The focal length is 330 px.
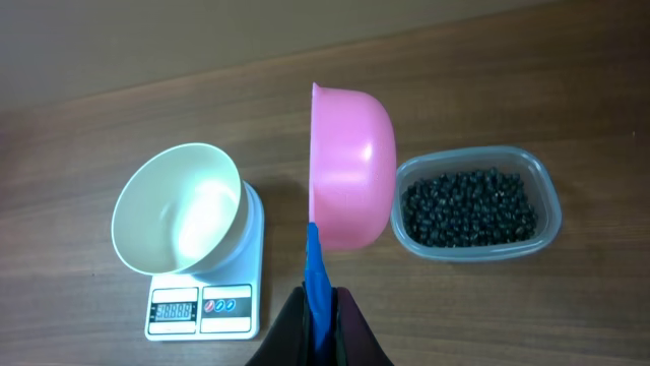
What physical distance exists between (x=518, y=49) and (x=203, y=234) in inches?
21.04

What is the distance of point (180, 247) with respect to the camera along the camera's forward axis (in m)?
0.436

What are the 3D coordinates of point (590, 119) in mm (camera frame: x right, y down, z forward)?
(350, -82, 423)

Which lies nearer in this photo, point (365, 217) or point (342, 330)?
point (342, 330)

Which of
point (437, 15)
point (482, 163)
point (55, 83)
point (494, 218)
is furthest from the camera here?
point (55, 83)

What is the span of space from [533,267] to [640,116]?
0.247 metres

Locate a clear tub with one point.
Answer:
[548,229]

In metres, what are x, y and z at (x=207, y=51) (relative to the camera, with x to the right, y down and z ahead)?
(-0.208, -0.240, 0.599)

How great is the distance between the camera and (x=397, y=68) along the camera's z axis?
53.3 centimetres

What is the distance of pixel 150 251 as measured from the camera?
0.410m

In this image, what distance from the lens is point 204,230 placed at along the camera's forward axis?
437 mm

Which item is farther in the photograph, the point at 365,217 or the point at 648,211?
the point at 648,211

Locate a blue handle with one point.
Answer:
[320, 280]

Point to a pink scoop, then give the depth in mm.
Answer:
(350, 168), 111 mm

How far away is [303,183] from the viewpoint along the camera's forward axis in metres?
0.478

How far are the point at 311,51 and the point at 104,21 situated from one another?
1.142ft

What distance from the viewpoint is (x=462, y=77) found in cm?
49.7

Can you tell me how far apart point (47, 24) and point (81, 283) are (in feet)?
1.405

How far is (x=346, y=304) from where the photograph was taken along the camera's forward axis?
0.261 feet

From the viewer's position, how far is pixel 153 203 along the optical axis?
1.432 ft
